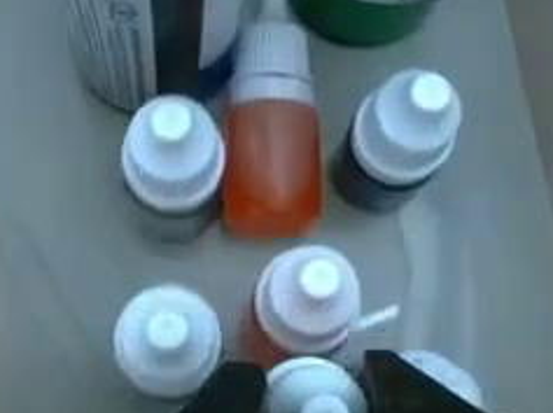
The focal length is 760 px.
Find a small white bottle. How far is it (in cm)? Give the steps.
Pixel: (166, 339)
Edges: (168, 285), (168, 397)
Size in pixels = 397 - 285 = 112 px
Real size ≈ 1.8 cm
Distance from the camera = focal length * real size / size in pixels = 760 * 1.8 / 112 = 12.2 cm
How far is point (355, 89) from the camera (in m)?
0.16
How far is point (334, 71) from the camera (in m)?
0.16
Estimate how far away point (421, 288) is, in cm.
15.9
